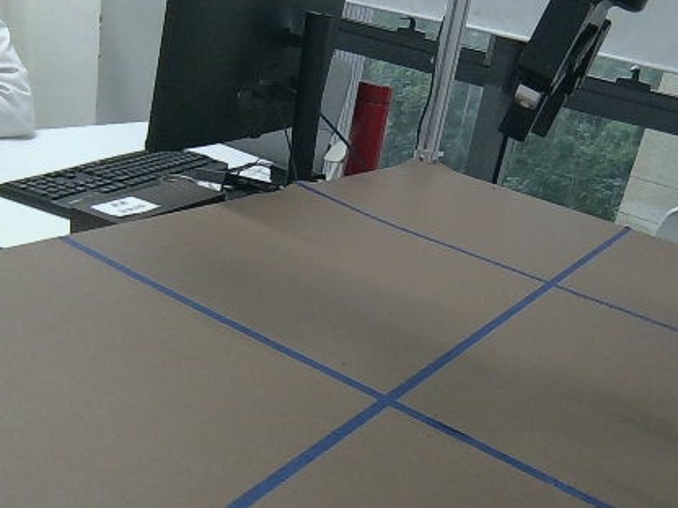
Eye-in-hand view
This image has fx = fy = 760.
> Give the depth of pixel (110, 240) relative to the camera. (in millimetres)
799 mm
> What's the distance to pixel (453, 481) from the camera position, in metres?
0.508 m
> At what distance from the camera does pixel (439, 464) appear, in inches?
20.6 in
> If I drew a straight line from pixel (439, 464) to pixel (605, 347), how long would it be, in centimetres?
32.1 cm
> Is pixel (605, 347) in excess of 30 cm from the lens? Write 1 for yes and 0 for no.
1
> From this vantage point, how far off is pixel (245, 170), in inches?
57.3 in
